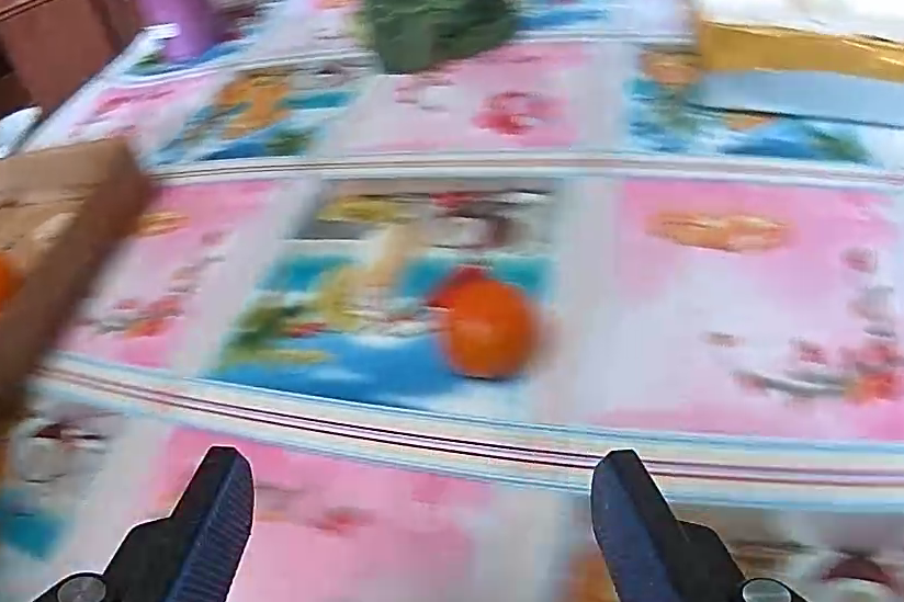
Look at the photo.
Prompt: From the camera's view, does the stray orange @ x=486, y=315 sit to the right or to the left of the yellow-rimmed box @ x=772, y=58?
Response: Left

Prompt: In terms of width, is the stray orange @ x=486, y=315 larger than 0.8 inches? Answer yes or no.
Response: Yes

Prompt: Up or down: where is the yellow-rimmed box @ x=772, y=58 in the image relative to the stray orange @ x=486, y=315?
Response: Up

